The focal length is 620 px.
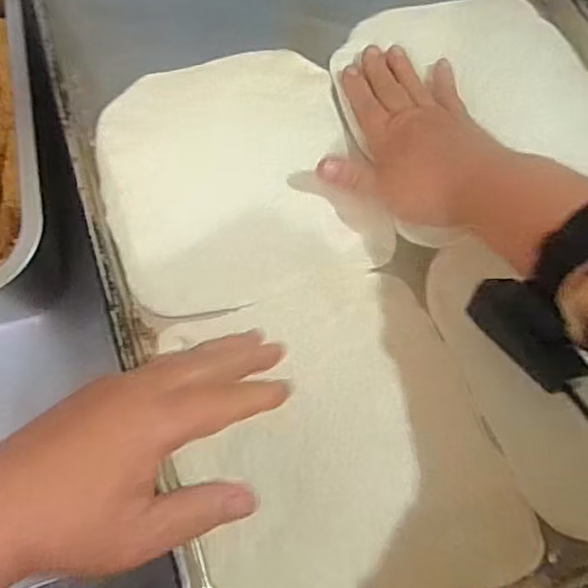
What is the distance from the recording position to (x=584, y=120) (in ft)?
1.504

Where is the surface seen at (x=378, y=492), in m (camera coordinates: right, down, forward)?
(0.048, 0.113, 0.386)

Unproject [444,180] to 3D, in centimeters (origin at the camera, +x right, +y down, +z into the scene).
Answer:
(9.0, -6.9, 37.5)

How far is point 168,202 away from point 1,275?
120mm

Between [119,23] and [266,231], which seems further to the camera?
[119,23]

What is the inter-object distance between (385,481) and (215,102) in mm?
280

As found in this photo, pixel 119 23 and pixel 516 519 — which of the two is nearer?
pixel 516 519

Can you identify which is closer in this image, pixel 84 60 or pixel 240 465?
pixel 240 465

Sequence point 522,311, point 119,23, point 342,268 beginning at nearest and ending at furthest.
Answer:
point 522,311
point 342,268
point 119,23

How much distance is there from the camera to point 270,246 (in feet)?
1.380

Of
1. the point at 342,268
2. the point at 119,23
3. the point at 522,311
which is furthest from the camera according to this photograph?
the point at 119,23

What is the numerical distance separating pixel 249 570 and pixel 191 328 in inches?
5.54

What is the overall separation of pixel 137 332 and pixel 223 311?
5.7 cm

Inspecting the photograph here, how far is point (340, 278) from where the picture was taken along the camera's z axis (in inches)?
16.30

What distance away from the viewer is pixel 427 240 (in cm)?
42.8

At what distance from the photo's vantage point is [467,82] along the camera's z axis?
46.2 centimetres

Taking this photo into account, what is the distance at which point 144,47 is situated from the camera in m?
0.467

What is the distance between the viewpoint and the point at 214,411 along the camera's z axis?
28.4cm

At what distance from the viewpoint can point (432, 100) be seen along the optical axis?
0.430 m

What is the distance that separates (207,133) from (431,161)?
0.534 feet

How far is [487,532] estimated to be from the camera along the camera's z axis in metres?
0.383

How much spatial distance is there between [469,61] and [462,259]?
16.2 centimetres

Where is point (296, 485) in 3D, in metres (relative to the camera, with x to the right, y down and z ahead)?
(0.000, 0.110, 0.385)
